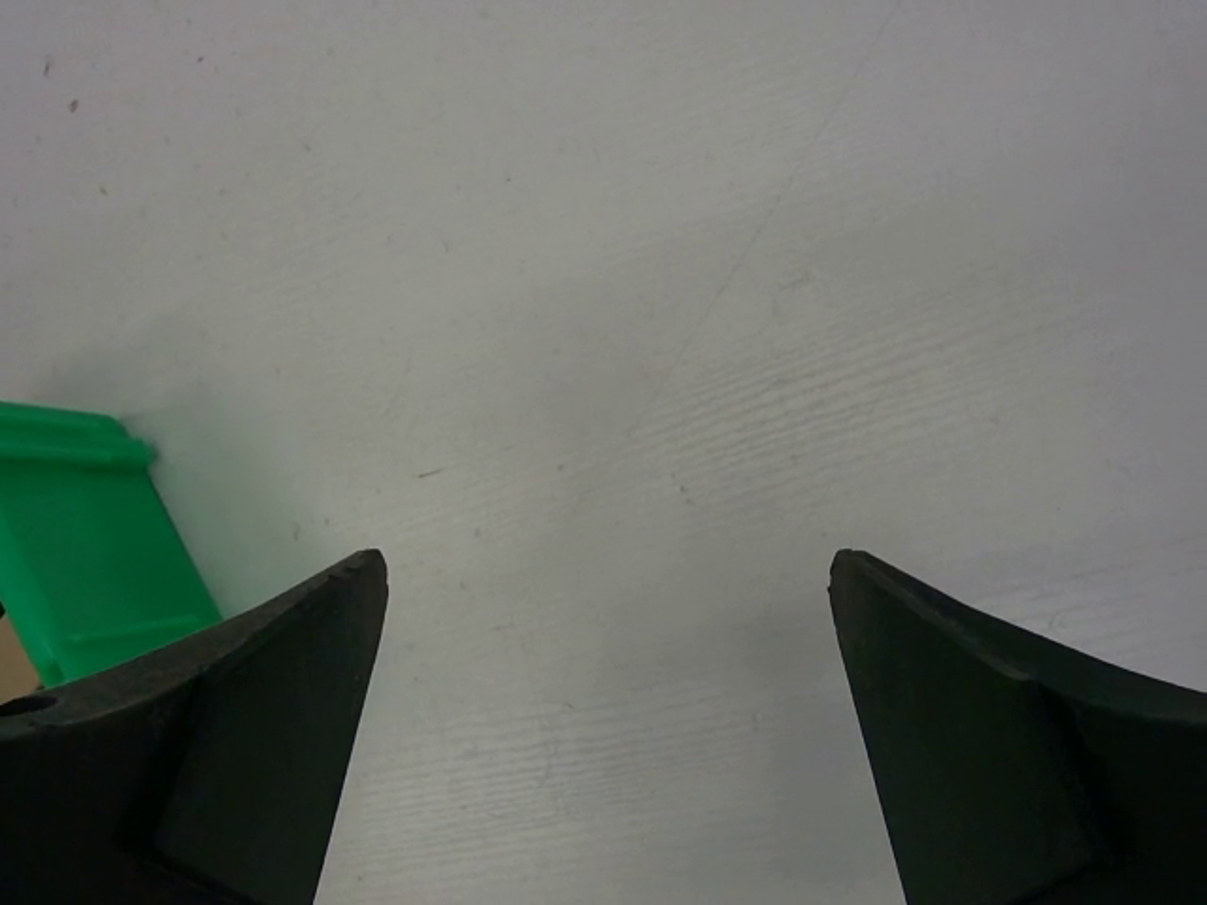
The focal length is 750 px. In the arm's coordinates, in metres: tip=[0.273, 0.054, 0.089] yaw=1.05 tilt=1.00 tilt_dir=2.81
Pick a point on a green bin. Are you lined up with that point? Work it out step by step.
Green bin: pixel (102, 585)
Spot straight below the gripper: (699, 545)
Gap right in the image: about -0.200 m
Gap up in the image: about -0.013 m
Image right, in the arm's axes = (cos(yaw), sin(yaw)) = (cos(1.05), sin(1.05)) = (0.498, 0.867)
Image up, in the arm's axes = (-sin(yaw), cos(yaw)) = (-0.867, 0.498)
Move = gap right * image right + gap up * image up = -0.200 * (0.498, 0.867) + (-0.013) * (-0.867, 0.498) = (-0.088, -0.180) m
Target = tip + move = (0.273, 0.054) + (-0.088, -0.180) = (0.185, -0.126) m
Length of the move = sqrt((-0.088)^2 + (-0.180)^2) = 0.200 m
Lined up (within 0.02 m)? 0.200 >= 0.02, so no
